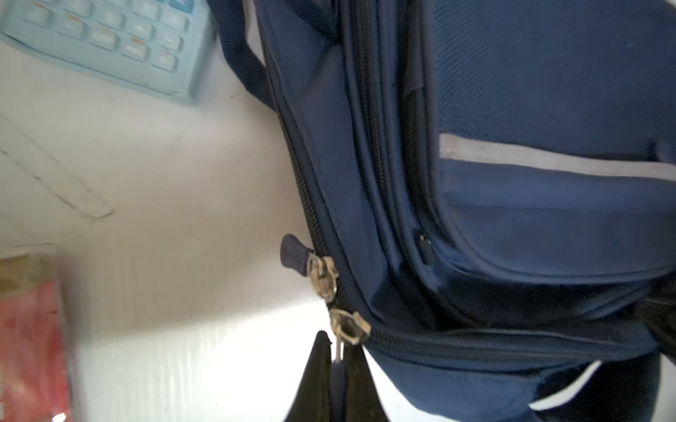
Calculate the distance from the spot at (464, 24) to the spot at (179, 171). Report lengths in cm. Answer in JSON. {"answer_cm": 15.2}
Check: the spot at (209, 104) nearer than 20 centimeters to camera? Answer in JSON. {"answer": true}
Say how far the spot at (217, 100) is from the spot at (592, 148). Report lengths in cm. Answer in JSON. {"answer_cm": 19.9}
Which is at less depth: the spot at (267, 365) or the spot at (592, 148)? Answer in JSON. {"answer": "spot at (592, 148)"}
